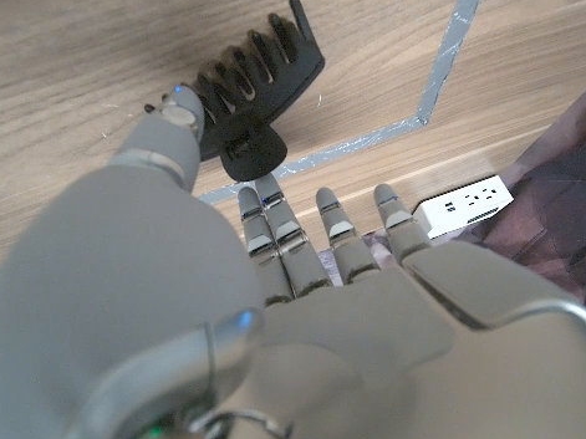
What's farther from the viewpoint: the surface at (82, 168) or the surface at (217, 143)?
the surface at (82, 168)

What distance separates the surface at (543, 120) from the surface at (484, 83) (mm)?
167 mm

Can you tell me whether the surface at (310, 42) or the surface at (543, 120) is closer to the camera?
the surface at (310, 42)

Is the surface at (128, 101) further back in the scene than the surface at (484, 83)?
no

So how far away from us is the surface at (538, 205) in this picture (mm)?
481 mm

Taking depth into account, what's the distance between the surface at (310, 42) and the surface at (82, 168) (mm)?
164 mm

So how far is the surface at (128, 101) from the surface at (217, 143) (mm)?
58 mm

